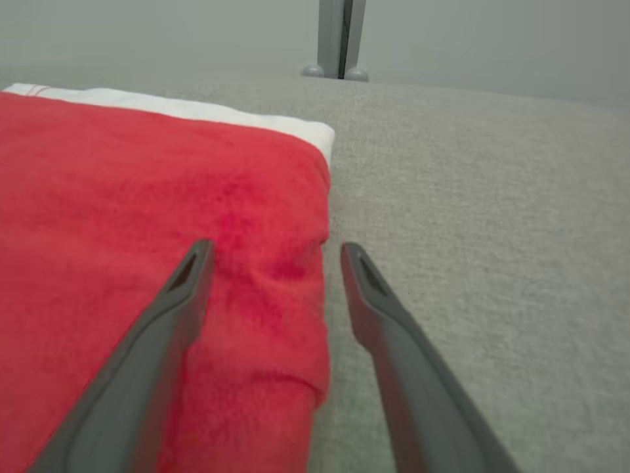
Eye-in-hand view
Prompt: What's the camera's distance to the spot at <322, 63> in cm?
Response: 50.9

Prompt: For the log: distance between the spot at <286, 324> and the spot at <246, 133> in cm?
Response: 7.6

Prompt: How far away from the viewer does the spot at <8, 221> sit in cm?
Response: 9.0

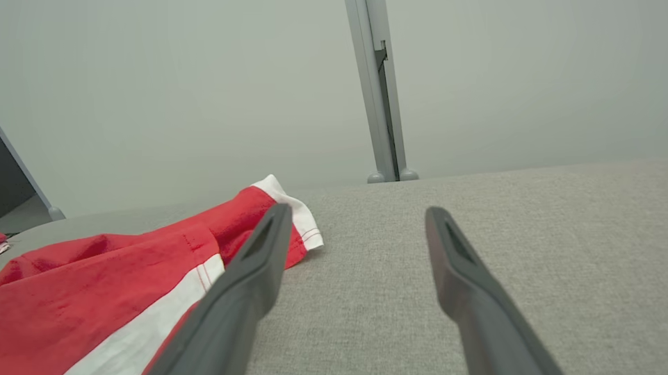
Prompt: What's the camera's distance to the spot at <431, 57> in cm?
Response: 59.1

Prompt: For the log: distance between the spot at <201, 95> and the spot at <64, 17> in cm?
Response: 32.0

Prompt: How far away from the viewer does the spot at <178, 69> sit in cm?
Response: 72.2

